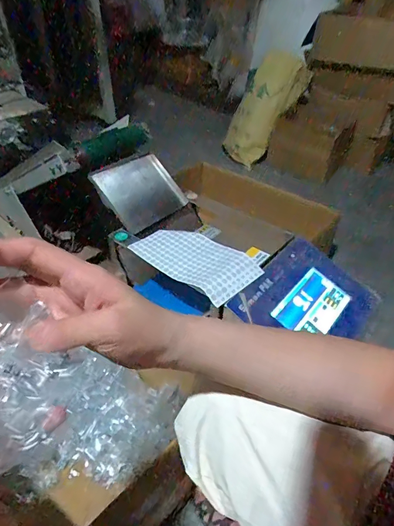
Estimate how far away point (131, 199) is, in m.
0.79
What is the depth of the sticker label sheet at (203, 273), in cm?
66.3
